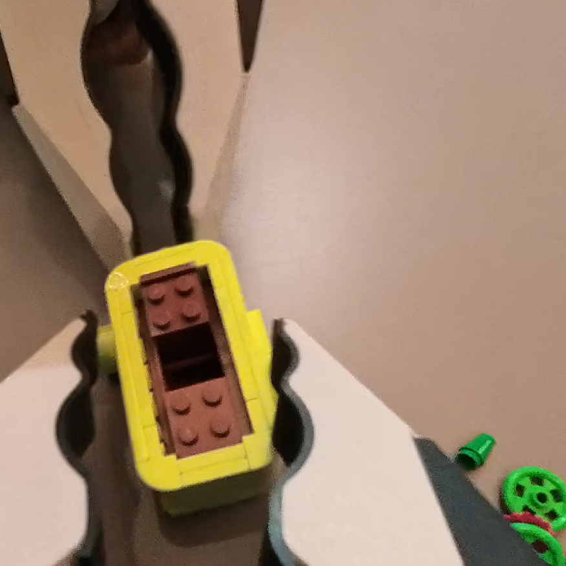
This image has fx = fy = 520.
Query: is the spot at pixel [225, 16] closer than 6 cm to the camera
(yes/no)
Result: no
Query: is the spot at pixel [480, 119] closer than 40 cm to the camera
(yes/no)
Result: yes
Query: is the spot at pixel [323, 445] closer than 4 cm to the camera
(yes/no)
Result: no
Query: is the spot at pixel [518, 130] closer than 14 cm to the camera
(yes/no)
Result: no
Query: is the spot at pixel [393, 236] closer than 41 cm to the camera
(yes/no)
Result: yes
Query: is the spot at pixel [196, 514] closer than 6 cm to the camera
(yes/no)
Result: no
